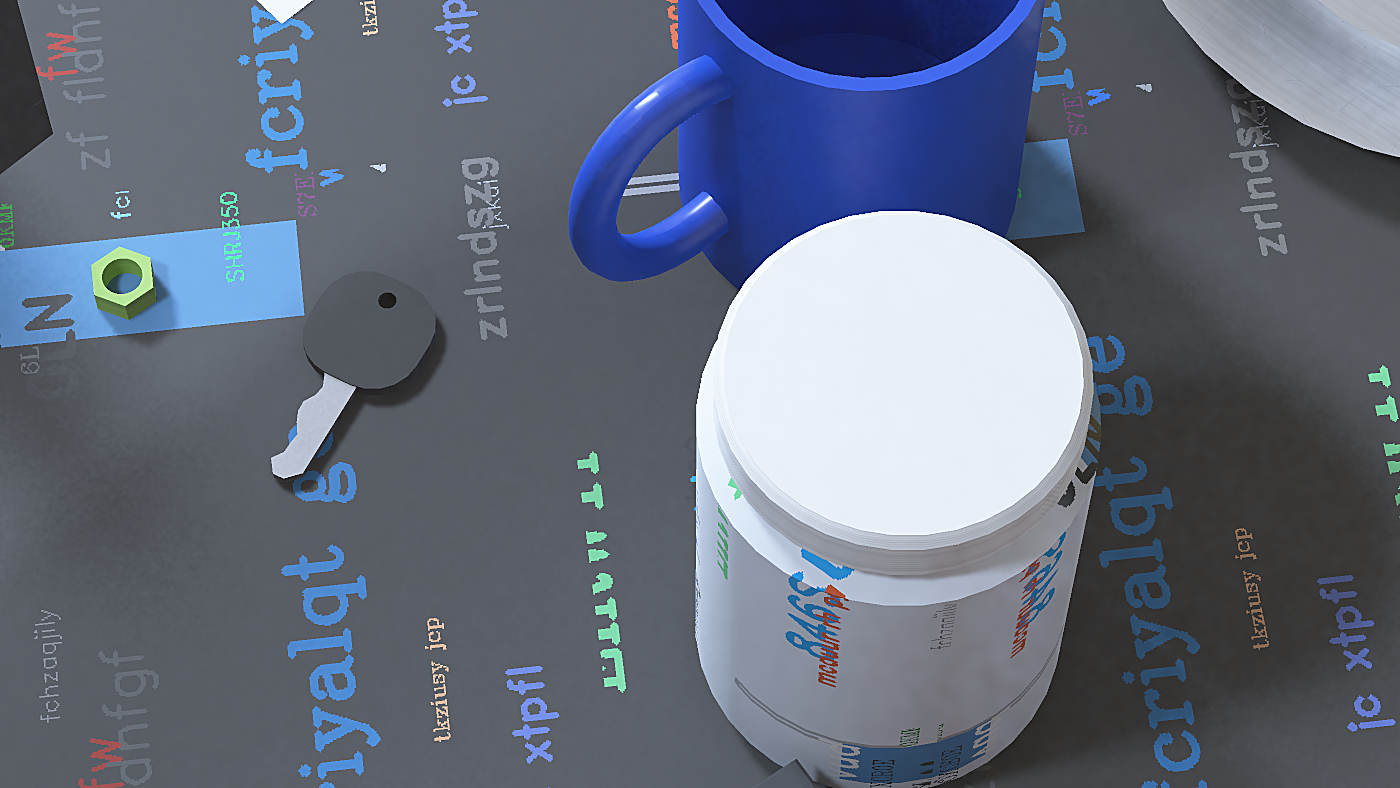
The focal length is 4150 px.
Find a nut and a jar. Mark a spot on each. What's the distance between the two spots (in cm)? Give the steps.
Nut: at (119, 266), depth ≈ 90.3 cm
Jar: at (891, 498), depth ≈ 74.9 cm
Gap in the image plane ≈ 16.7 cm
Depth gap = 90.3 − 74.9 = 15.4 cm
Total distance = √(gap in the image plane² + depth gap²) = √(16.7² + 15.4²) = 22.7 cm
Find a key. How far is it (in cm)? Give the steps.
Location: (356, 355)
Opposite edges: (279, 479), (400, 282)
Apparent span = √((400 − 279)² + (479 − 282)²) = 231 px
Actual span ≈ 5.2 cm
Distance from the camera = focal length × actual span / apparent span = 4150 × 5.2 / 231 = 93.4 cm
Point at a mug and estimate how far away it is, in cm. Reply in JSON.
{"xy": [816, 128], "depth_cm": 82.7}
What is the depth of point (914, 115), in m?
0.823
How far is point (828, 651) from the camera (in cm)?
78.6
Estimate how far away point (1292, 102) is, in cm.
90.9
